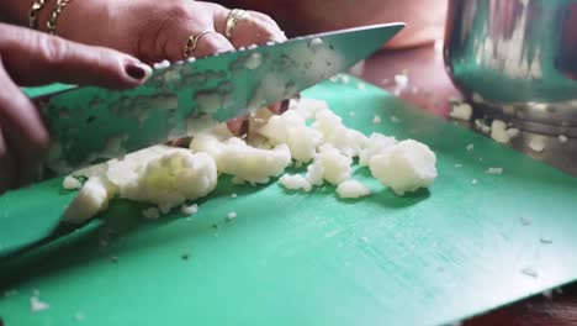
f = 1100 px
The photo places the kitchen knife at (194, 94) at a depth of 54.4 centimetres.
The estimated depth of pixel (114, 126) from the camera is 52.6 centimetres.
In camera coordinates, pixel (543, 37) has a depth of 61.4 centimetres.
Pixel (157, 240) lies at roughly 52.9 centimetres from the camera.
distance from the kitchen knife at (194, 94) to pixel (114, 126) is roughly 4.4 centimetres
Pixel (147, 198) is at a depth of 55.6 centimetres.
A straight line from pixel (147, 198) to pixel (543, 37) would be 23.8 centimetres long.
